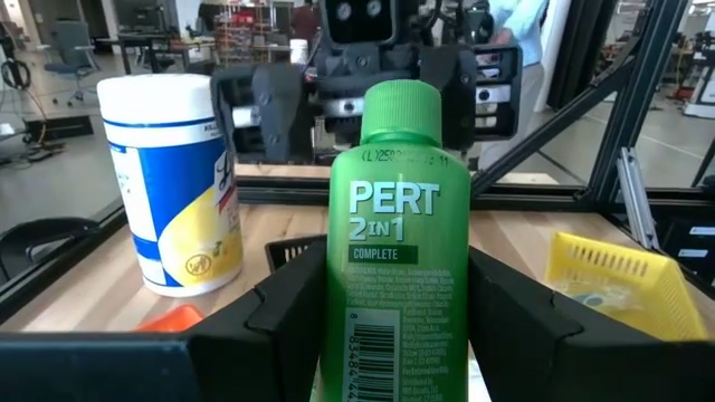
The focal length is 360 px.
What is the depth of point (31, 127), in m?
3.50
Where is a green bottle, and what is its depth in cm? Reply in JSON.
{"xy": [393, 359], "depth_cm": 8.2}
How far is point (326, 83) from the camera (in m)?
0.23
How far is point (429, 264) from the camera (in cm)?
8.5
